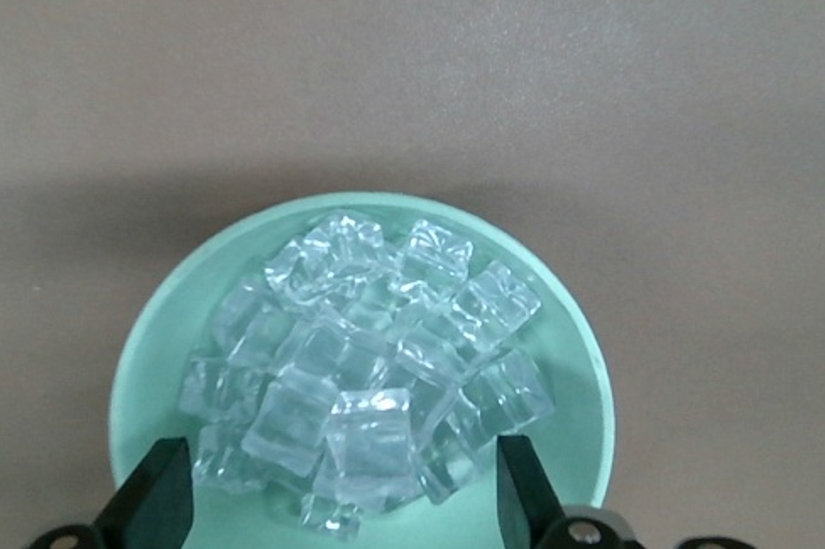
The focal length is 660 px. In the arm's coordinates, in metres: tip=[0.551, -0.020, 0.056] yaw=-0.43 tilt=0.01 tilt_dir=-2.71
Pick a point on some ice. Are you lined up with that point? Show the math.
Ice: at (286, 434)
Going straight down, the gripper lands at: (350, 400)
Offset right in the picture ≈ -0.020 m
Offset up in the picture ≈ -0.011 m
Picture right, in the arm's axes = (cos(yaw), sin(yaw)) = (cos(-0.43), sin(-0.43)) = (0.909, -0.417)
Picture up, in the arm's axes = (-sin(yaw), cos(yaw)) = (0.417, 0.909)
Move = offset right * picture right + offset up * picture up = -0.020 * (0.909, -0.417) + (-0.011) * (0.417, 0.909) = (-0.023, -0.002) m
New position = tip + move = (0.551, -0.020) + (-0.023, -0.002) = (0.528, -0.022) m
Distance to move = sqrt((-0.023)^2 + (-0.002)^2) = 0.023 m
Lined up (within 0.02 m)? 0.023 >= 0.02, so no
